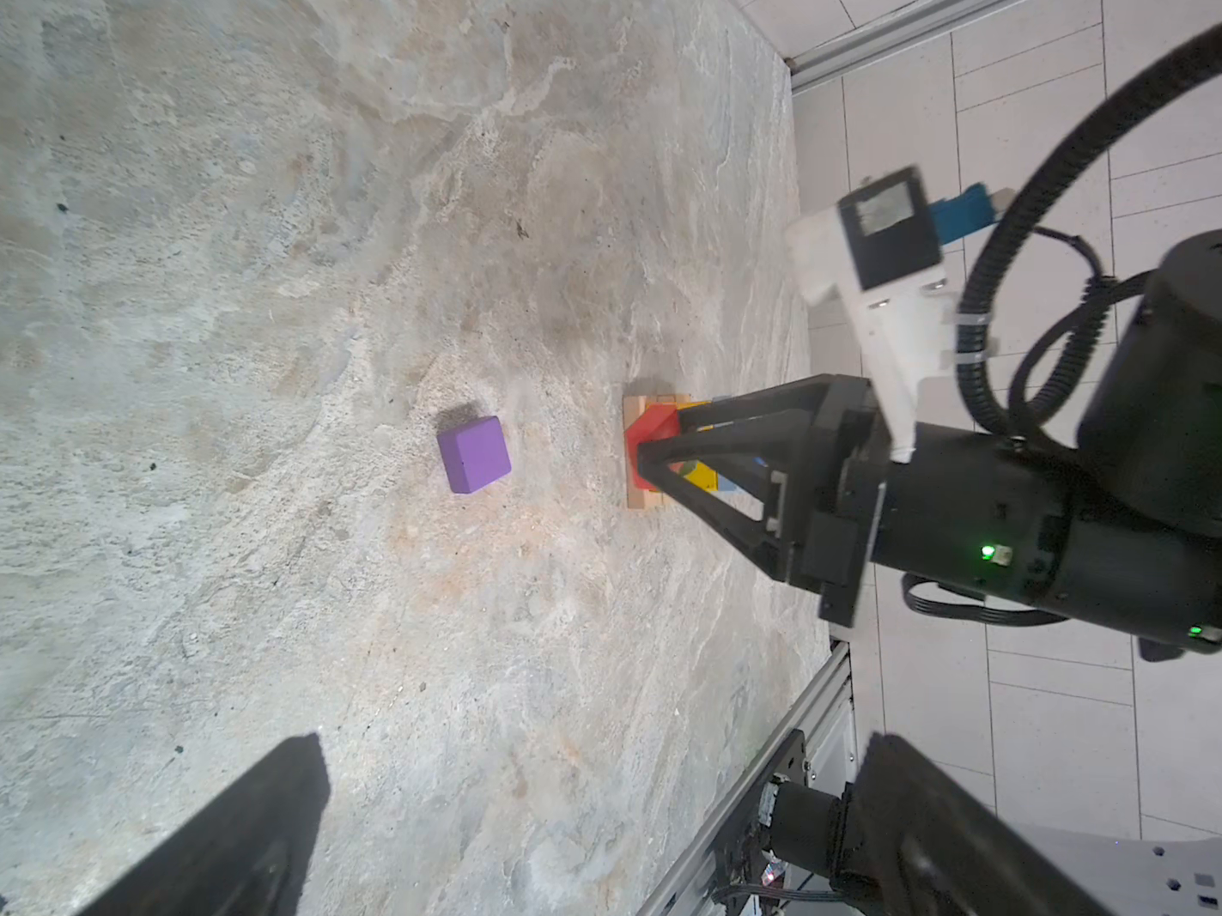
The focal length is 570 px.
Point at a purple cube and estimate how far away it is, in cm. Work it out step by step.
Pixel: (470, 446)
Edge pixels: (444, 464), (506, 447)
Span in the image = √((506 - 444)² + (464 - 447)²) = 64 px
True span ≈ 3.2 cm
Depth = focal length · true span / span in the image = 570 · 3.2 / 64 = 28.5 cm
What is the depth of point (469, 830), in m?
0.294
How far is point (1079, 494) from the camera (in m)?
0.193
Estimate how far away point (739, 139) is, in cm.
60.2
